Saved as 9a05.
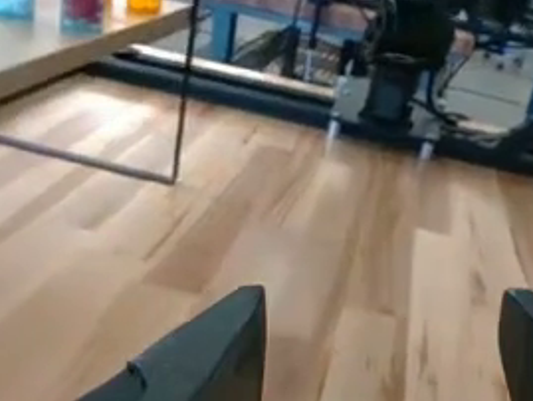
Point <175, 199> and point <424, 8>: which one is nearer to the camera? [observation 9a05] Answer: point <175, 199>
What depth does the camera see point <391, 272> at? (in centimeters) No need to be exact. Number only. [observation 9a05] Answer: 47
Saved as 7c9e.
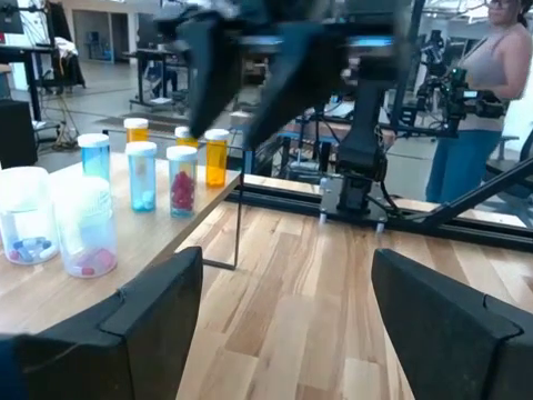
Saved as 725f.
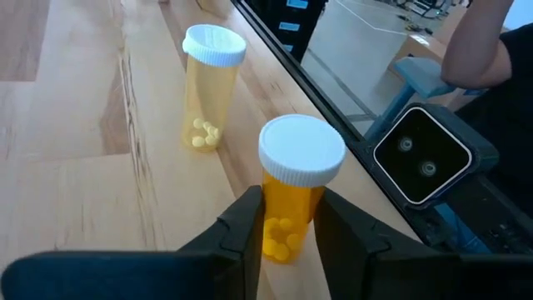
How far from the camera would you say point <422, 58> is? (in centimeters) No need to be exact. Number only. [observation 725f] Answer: 62
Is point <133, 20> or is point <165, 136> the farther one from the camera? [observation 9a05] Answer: point <165, 136>
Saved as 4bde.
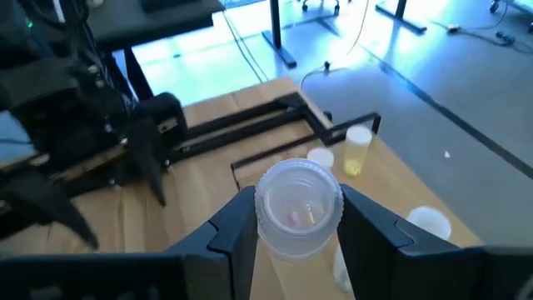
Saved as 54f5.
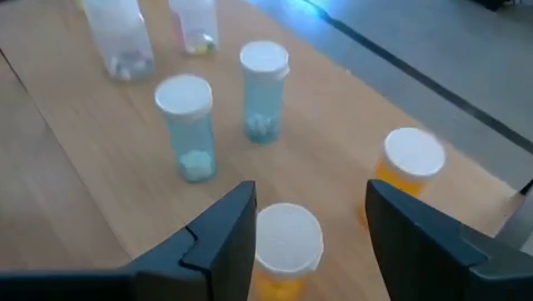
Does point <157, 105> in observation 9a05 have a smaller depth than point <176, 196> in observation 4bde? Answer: no
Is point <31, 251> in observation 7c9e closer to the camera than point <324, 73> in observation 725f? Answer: yes
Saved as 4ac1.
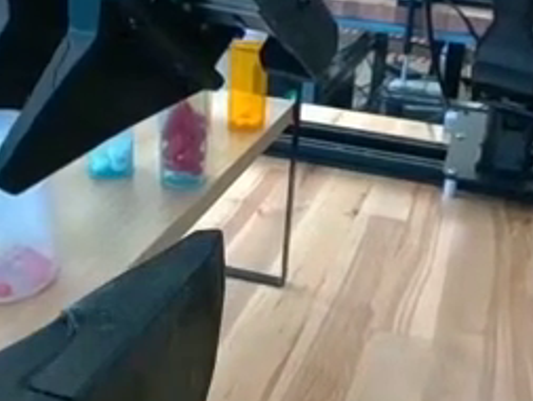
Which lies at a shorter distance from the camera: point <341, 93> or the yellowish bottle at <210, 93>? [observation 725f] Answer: yellowish bottle at <210, 93>
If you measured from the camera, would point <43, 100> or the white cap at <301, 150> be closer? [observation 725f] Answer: white cap at <301, 150>
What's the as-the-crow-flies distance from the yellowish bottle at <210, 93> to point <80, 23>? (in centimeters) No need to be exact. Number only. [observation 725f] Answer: 16
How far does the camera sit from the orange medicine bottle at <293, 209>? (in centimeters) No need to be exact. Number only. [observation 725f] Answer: 9
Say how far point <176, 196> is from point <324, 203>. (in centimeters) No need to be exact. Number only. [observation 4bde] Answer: 46
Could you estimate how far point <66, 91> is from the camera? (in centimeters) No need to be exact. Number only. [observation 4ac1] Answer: 24
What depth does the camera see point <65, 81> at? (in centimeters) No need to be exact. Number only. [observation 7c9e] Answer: 462
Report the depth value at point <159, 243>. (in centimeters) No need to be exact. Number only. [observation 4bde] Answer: 44
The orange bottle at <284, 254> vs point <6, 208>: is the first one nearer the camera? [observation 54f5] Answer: yes
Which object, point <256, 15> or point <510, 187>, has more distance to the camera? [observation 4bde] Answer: point <256, 15>
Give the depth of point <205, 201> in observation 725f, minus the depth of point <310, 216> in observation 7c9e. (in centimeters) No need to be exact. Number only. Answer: -58
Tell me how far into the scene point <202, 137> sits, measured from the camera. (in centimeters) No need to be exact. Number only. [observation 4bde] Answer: 59
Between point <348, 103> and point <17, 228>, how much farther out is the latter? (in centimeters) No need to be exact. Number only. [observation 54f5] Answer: 9
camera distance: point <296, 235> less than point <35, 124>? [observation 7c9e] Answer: yes
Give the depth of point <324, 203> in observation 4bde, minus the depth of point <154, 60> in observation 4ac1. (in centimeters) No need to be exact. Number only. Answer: -16
